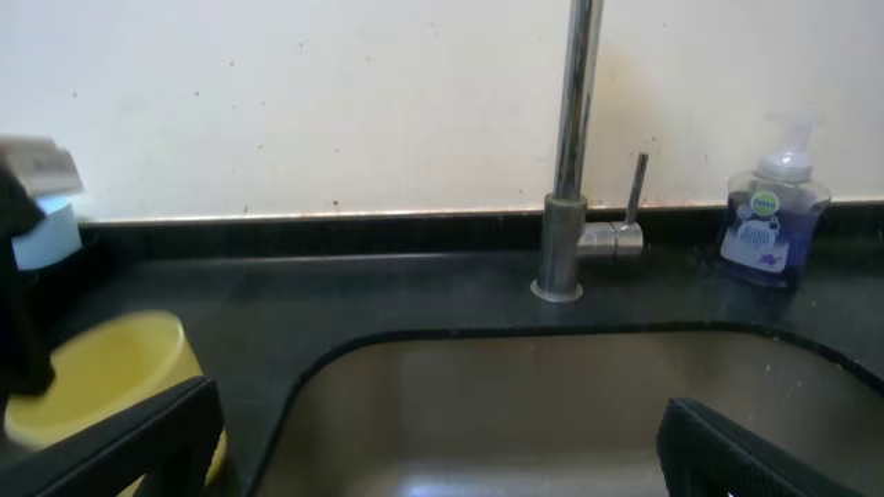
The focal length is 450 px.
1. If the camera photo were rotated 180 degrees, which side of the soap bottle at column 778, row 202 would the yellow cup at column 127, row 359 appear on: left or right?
Right.
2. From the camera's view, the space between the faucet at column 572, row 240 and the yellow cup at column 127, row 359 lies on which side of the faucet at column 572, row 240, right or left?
Left.
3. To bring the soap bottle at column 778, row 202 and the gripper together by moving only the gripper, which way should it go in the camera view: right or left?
Right.
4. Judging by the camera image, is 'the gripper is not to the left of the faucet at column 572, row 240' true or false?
False.
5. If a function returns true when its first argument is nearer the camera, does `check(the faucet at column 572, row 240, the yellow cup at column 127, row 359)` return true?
No.
